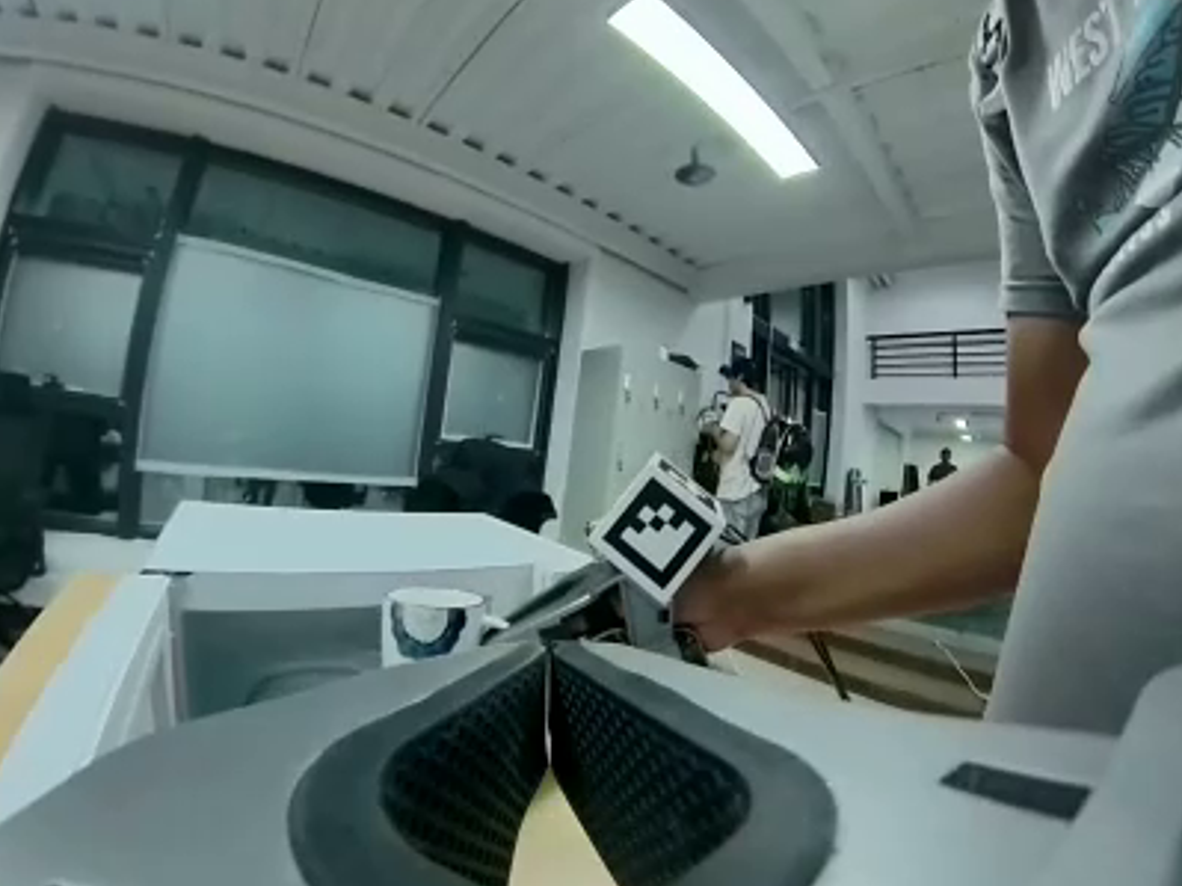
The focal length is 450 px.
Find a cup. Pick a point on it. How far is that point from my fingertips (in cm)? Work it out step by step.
Where the fingertips would meet: pixel (578, 638), depth: about 11.0 cm
Cup: pixel (431, 626), depth: about 28.1 cm
Ahead = object depth - fingertip depth = 28.1 - 11.0 = 17.1 cm
Right of the fingertips: about -8.5 cm
Down from the fingertips: about 7.6 cm
Total distance = sqrt(ahead^2 + right^2 + down^2) = sqrt(17.1^2 + (-8.5)^2 + 7.6^2) = 20.6 cm
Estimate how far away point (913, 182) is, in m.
2.074
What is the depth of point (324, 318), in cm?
258.1
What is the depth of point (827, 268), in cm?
303.8
